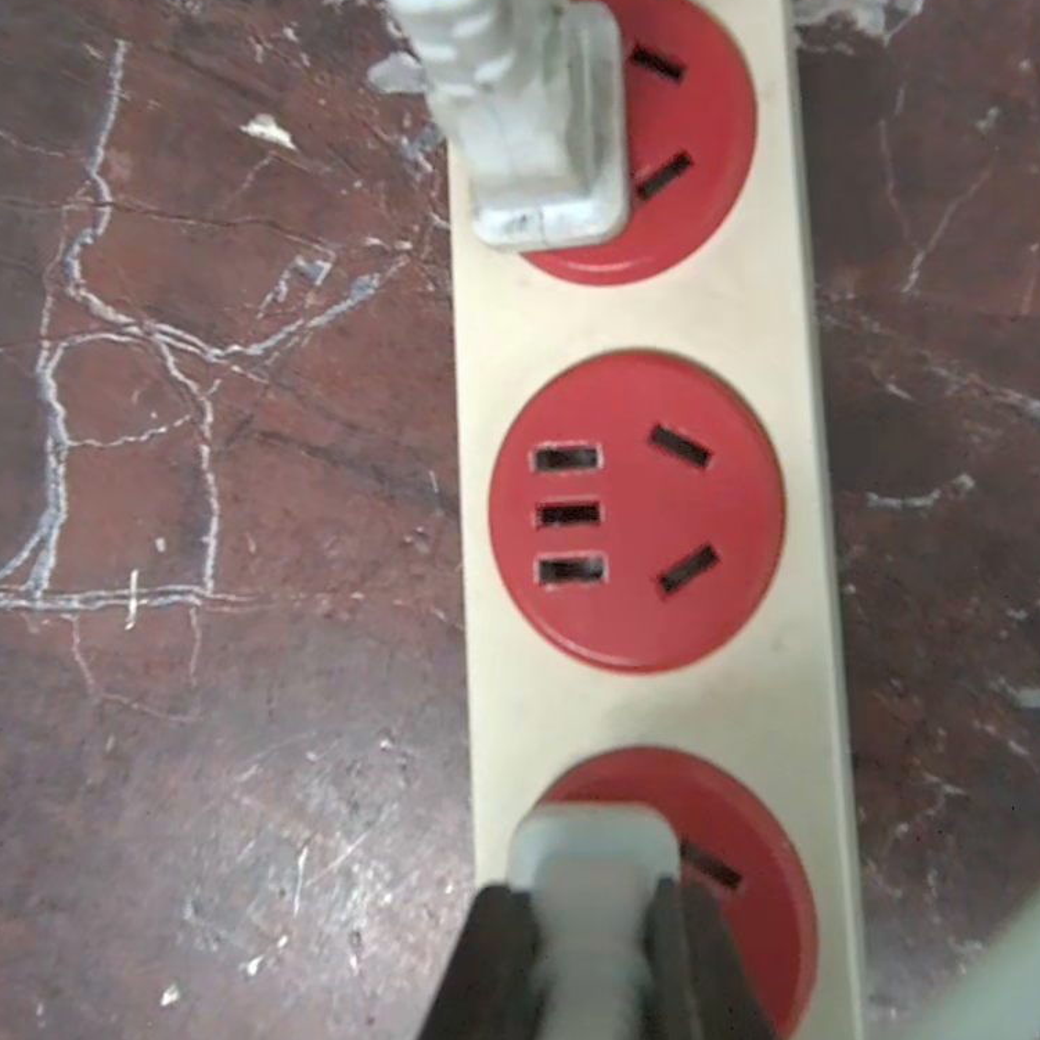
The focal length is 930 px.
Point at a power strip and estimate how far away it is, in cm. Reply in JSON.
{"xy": [745, 708], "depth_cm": 11.4}
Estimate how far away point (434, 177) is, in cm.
15.9
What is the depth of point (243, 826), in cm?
15.5
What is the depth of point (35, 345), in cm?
16.8
